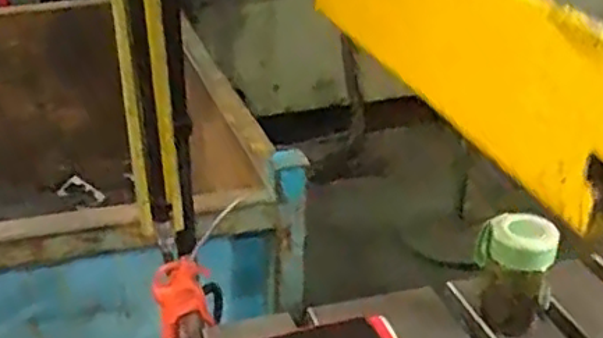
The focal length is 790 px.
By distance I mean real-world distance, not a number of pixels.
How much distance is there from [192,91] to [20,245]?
0.616 metres

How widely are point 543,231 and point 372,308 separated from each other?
0.224 meters

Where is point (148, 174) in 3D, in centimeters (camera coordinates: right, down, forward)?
(-17.6, 0.6, 89.5)

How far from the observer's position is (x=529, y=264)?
0.885 meters

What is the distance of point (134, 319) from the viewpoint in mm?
1236

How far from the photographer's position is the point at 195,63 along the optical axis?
1532 millimetres

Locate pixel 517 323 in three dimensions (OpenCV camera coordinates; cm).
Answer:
(23.9, 17.3, 91.0)

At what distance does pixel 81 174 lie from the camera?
2.179 meters

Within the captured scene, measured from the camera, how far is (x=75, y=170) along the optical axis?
7.146 ft

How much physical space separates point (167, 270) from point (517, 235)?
38.6 cm

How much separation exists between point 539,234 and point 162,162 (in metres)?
0.420

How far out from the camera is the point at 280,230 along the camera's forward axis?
1.190 m

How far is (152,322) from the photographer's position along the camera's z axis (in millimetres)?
1251

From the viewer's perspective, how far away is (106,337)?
1.235 m

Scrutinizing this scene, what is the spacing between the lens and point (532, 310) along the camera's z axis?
90.1 centimetres

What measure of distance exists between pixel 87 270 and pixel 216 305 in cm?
19.9

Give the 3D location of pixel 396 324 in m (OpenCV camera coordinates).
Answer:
(0.115, 0.191, 0.981)
